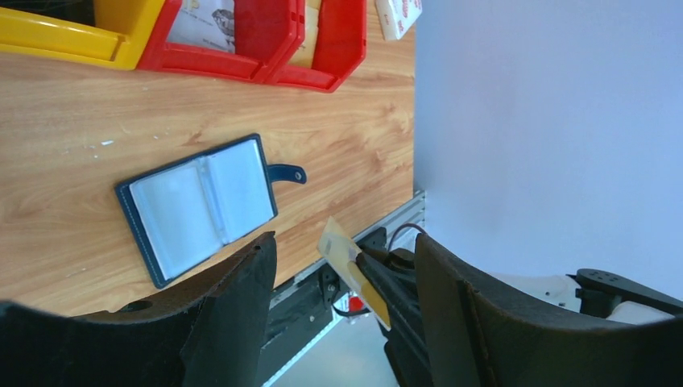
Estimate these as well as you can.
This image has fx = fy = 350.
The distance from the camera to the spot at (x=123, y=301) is 296 mm.
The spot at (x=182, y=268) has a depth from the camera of 328 mm.
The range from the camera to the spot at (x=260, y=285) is 118 mm.
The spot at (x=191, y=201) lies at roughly 327 mm from the camera.
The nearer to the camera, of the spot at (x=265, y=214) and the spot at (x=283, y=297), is the spot at (x=265, y=214).
